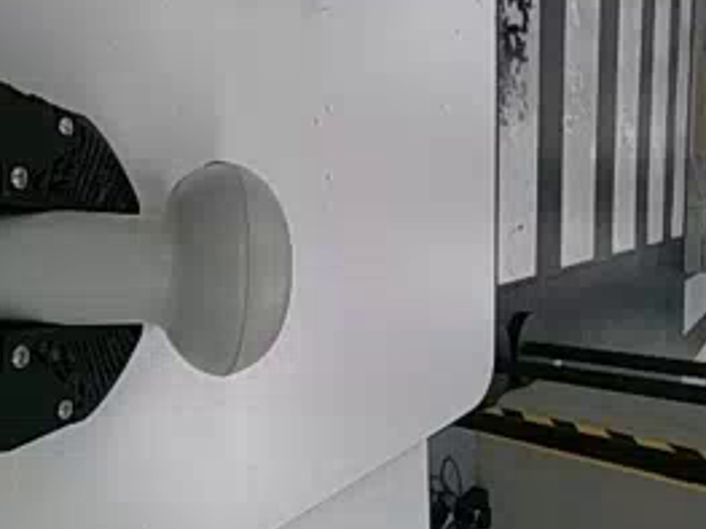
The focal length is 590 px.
Between the spot at pixel x=634, y=6 and the spot at pixel x=508, y=49, the one that comes first in depth is the spot at pixel x=508, y=49.
Relative to the camera, the spot at pixel x=315, y=73 sits at a depth of 30 centimeters.
The depth of the spot at pixel x=377, y=183 is 35 centimeters.
The direct distance between the spot at pixel x=315, y=73 and the spot at pixel x=401, y=417 works out to 22 centimeters.
The distance from the spot at pixel x=634, y=6 to the spot at pixel x=508, y=49 is 199 centimeters.
